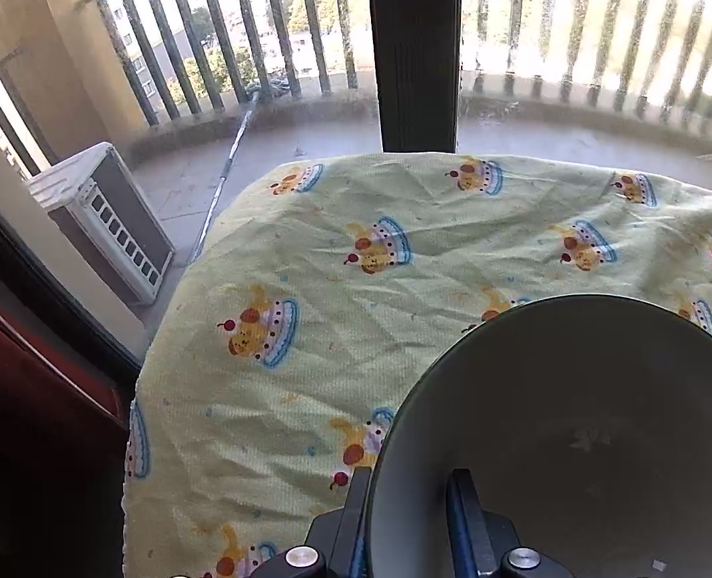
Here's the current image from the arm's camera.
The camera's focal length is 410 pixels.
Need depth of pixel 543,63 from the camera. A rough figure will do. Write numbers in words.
one hundred fifty-five centimetres
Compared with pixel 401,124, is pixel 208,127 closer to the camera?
no
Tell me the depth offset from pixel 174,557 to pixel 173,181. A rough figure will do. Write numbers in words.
one hundred fifty-six centimetres
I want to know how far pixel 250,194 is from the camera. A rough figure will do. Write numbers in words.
twenty-seven centimetres
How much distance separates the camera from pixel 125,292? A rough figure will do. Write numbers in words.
one hundred nineteen centimetres
